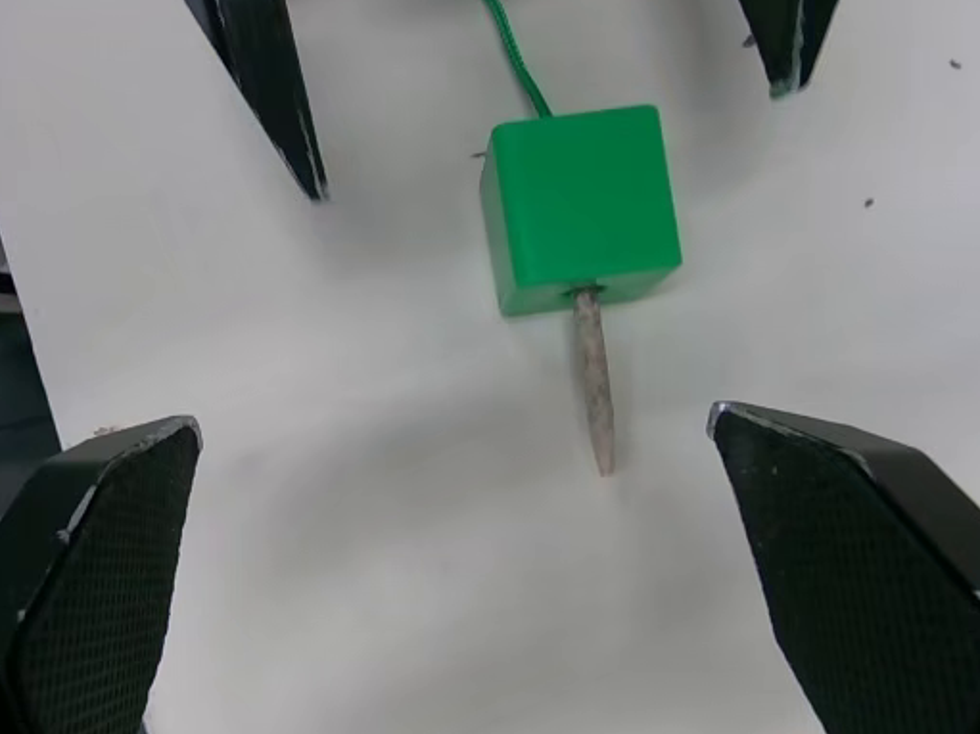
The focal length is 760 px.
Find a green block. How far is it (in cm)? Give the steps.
Position in the image: (574, 188)
Edge pixels: (564, 116), (590, 285)
Apparent span = sqrt((590 - 564)^2 + (285 - 116)^2) = 171 px
Real span: about 2.9 cm
Distance from the camera = focal length * real span / apparent span = 760 * 2.9 / 171 = 12.9 cm
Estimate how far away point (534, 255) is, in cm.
12.5
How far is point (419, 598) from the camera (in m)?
0.143
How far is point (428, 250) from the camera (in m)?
0.154
